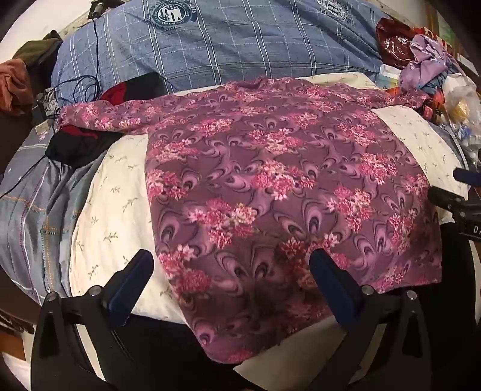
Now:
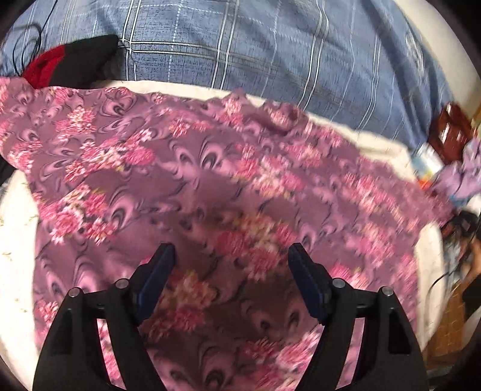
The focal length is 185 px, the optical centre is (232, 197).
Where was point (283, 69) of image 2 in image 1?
[248, 61]
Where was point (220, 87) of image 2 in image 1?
[220, 83]
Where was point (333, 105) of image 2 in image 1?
[287, 68]
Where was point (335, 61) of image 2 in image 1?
[274, 44]
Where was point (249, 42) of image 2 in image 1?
[224, 55]
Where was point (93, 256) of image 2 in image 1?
[184, 126]
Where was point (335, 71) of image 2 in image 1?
[277, 49]
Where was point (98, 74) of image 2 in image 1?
[152, 93]
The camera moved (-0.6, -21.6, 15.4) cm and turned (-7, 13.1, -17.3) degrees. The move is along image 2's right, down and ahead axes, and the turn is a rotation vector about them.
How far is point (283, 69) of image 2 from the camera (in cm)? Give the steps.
In image 1: (248, 61)
Lens distortion: too large to triangulate
Depth by eye ≈ 23.0 cm
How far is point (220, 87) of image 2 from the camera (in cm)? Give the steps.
In image 1: (220, 83)
Lens distortion: too large to triangulate
Depth by eye ≈ 24.8 cm
